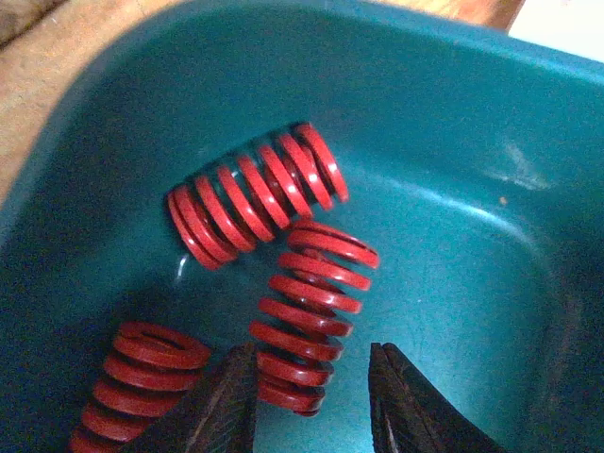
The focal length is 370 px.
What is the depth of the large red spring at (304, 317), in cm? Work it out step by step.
True span ≈ 5.0 cm
Edge pixels: (269, 402), (341, 232)
Apparent span = √((341 - 269)² + (402 - 232)²) = 185 px
Distance from the camera = focal length × true span / apparent span = 370 × 5.0 / 185 = 10.0 cm
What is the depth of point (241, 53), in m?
0.092
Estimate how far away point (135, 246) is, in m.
0.112
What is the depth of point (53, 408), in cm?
10.1
